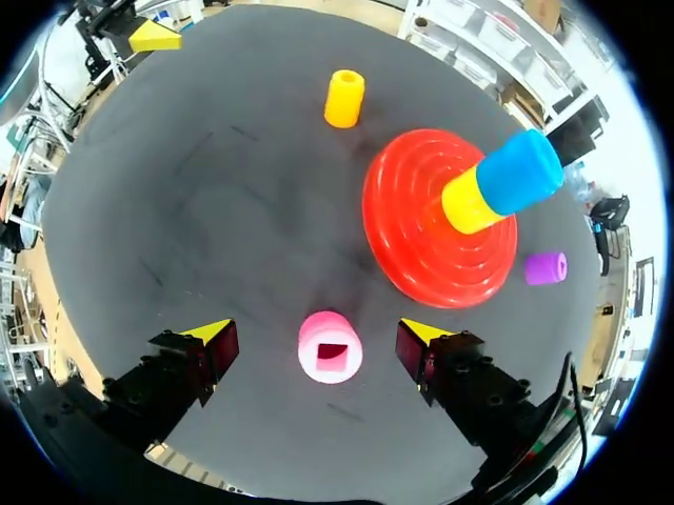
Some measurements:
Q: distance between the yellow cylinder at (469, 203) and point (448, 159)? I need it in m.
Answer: I get 0.06 m.
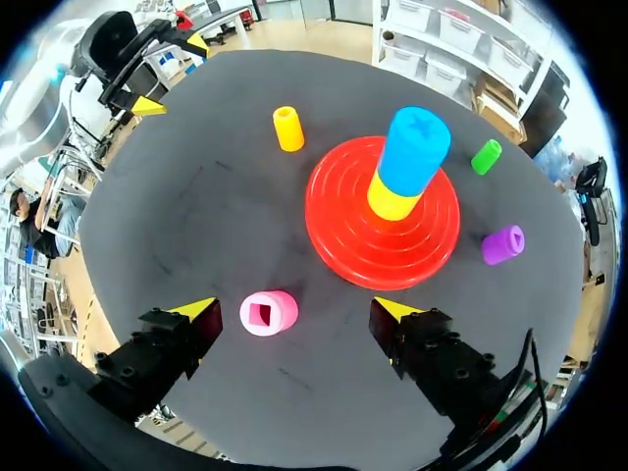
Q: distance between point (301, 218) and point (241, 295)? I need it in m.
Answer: I get 0.10 m.
